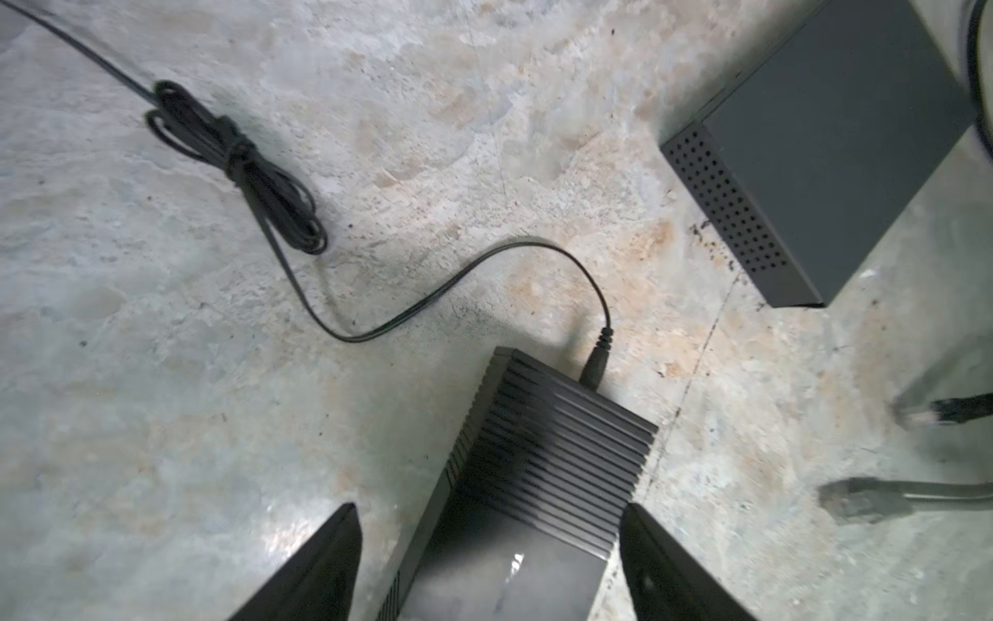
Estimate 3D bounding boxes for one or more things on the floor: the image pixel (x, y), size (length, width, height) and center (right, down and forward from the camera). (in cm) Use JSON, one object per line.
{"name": "black coiled cable", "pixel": [276, 198], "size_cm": [7.1, 1.9, 2.3], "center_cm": [-9.1, -4.7, 12.4]}

